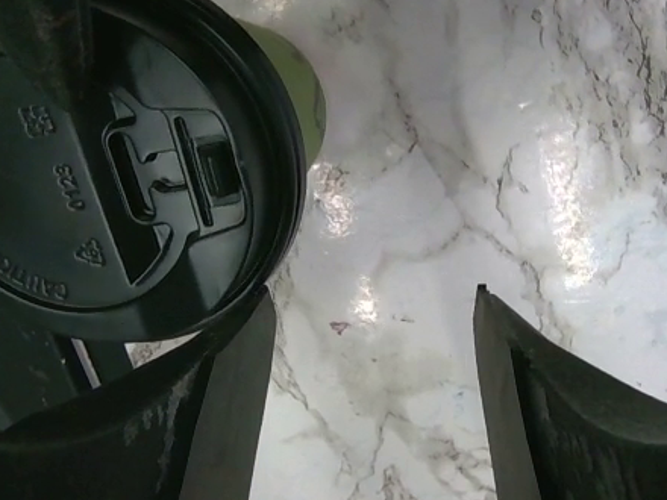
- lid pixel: [105, 196]
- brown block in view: nope
